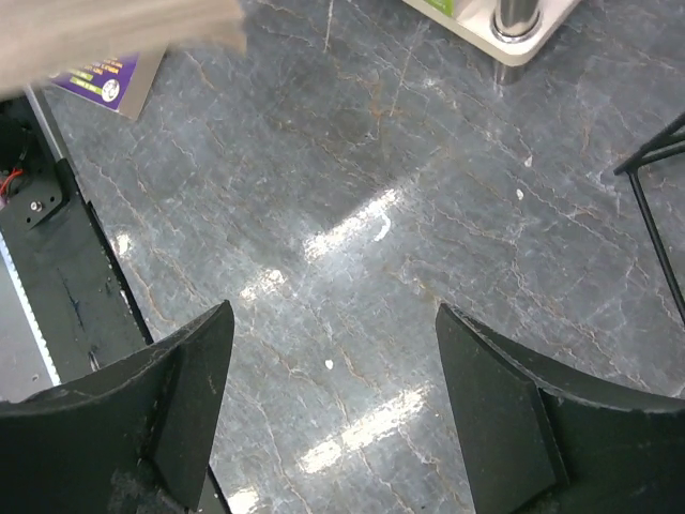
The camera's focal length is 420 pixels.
[request] What's the distance from my viewpoint to the spot at pixel (221, 448)? Report lengths in cm.
[reply] 37.8 cm
[request] What depth does the camera see the spot at pixel (543, 306) at? Report lengths in cm.
[reply] 30.6 cm
[request] Camera distance of the spot at pixel (553, 320)? Report lengths in cm.
[reply] 30.3 cm
